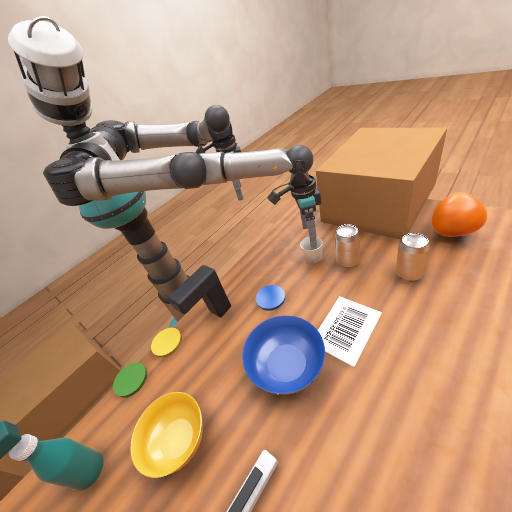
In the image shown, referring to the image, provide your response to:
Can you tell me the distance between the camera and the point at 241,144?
413.4cm

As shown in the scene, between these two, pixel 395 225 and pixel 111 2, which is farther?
pixel 111 2

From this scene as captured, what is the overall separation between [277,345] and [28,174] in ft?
9.063

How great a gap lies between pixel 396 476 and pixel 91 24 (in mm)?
3495

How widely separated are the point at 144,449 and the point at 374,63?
629.0 centimetres

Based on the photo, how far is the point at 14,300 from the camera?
2.498 meters

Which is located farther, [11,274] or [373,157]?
[11,274]

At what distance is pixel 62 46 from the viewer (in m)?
0.588

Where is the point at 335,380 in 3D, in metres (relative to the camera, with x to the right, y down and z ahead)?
(0.168, 0.262, 0.575)

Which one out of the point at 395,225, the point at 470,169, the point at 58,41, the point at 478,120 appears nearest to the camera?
the point at 58,41

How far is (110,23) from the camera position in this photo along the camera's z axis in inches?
97.90

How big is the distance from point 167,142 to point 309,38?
5.122 m

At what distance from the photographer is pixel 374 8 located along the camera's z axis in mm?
4448

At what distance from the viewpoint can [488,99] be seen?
11.165 feet

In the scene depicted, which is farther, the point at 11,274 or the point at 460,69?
the point at 460,69

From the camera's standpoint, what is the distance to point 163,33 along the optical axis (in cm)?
285.7

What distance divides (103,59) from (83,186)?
269.1 centimetres

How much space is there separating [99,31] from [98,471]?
3274 mm

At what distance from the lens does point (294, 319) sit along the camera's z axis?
64.6cm

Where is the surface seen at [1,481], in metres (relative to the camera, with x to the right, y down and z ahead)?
(-1.086, 0.962, 1.164)

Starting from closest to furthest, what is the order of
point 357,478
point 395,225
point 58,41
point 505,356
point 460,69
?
point 357,478
point 505,356
point 58,41
point 395,225
point 460,69

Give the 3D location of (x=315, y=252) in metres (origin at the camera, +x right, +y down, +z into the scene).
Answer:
(0.176, -0.010, 0.805)

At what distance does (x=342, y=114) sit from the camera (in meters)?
4.255
